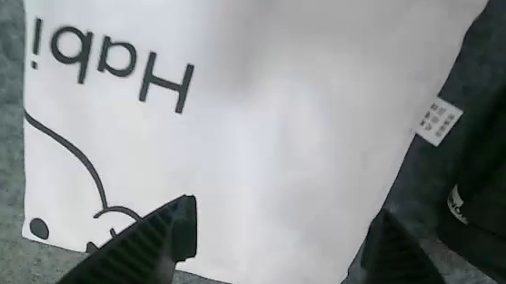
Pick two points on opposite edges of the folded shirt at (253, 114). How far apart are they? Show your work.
Real span ~ 16.8 cm
Endpoints: (27, 114), (423, 114)
Apparent span = 423 - 27 = 396 px
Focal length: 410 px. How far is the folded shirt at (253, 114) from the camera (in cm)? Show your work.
Distance = focal length * real span / apparent span = 410 * 16.8 / 396 = 17.4 cm
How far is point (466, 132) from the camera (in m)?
0.176
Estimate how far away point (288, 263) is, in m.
0.214
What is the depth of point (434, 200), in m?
0.194
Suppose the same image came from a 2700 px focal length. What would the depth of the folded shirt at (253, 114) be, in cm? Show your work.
Distance = focal length * real span / apparent span = 2700 * 16.8 / 396 = 114.5 cm
